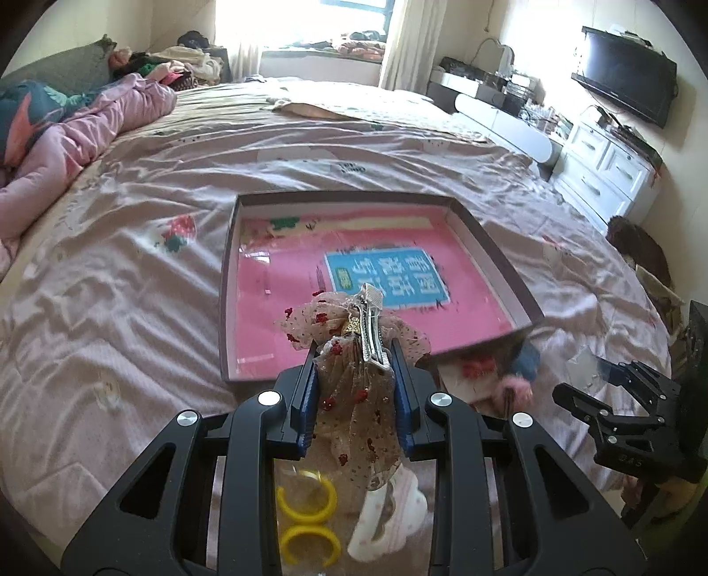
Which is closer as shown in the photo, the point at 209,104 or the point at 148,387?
the point at 148,387

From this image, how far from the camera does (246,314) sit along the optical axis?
22.9 centimetres

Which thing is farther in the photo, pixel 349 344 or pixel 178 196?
pixel 178 196

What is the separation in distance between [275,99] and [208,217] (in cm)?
77.3

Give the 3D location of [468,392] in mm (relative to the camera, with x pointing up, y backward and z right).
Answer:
(-91, -199, 95)

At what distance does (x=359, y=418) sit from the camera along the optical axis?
0.09 m

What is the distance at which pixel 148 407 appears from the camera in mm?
146

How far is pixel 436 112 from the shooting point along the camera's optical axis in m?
1.09

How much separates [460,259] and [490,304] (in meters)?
0.07

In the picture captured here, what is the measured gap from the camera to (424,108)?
1.13 meters

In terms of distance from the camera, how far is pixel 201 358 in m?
0.19

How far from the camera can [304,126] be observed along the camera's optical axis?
57.0 cm

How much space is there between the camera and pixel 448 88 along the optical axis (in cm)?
197.8

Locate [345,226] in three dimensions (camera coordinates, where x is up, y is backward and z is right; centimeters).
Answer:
(7.1, -33.7, -1.0)

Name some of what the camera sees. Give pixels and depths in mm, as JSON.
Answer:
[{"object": "shallow dark box", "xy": [486, 239], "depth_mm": 322}, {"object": "beige tulle bow hair clip", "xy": [369, 323], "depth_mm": 121}]

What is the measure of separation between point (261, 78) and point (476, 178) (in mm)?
2188

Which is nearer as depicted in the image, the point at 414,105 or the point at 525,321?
the point at 525,321

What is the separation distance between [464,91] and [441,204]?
7.159 feet
